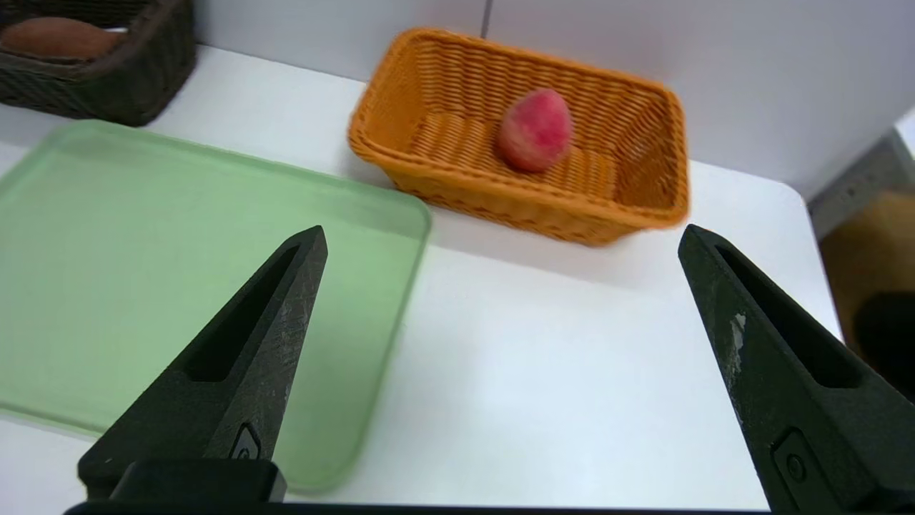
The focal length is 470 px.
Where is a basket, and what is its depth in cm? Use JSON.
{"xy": [449, 81], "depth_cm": 49.8}
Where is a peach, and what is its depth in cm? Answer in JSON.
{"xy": [535, 131], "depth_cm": 43.9}
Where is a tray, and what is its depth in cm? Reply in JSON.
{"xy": [147, 217], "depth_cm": 41.8}
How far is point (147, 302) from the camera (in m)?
0.373
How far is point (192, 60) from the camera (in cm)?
52.4
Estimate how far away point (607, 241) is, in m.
0.443
